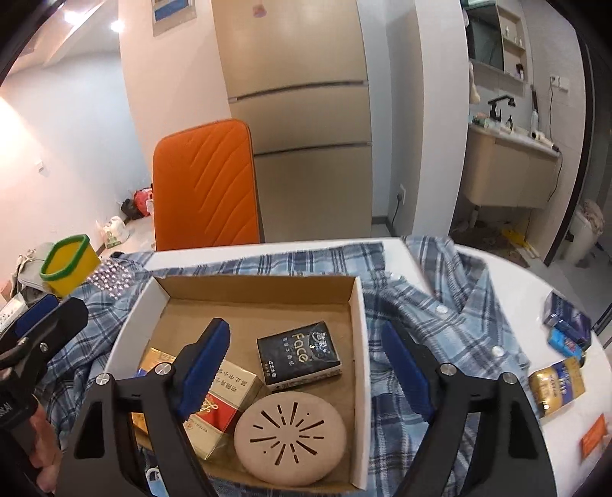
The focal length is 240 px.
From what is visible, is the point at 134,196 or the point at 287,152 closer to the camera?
the point at 287,152

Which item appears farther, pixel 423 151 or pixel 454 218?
pixel 454 218

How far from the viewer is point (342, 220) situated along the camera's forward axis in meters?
1.020

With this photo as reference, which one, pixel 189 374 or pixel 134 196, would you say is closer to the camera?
pixel 189 374

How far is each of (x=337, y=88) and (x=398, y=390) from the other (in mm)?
862

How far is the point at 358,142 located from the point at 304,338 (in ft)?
2.645

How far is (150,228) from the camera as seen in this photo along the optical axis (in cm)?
204.4

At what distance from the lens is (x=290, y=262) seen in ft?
1.005

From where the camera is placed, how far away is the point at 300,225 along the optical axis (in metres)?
1.043

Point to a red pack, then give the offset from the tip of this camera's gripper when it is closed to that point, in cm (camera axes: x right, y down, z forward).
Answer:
[226, 405], offset (-6.3, 7.9, 2.0)

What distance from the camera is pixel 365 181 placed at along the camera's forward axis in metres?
0.893

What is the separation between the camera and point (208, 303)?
255mm

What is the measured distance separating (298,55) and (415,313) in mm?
848

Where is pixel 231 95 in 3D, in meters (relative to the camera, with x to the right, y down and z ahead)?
(-0.271, -0.593, 0.676)

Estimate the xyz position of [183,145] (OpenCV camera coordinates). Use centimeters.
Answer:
(-29.6, -27.3, 46.8)

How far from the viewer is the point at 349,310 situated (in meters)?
0.231

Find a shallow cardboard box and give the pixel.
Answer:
(360,329)

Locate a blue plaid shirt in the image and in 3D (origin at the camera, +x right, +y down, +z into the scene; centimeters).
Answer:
(451, 329), at (12.9, 6.3, 17.2)

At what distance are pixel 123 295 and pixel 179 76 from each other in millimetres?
1414

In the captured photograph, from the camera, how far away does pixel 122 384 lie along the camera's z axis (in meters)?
0.056

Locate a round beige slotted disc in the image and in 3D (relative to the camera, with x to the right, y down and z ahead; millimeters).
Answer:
[291,436], at (-10, 124, 128)
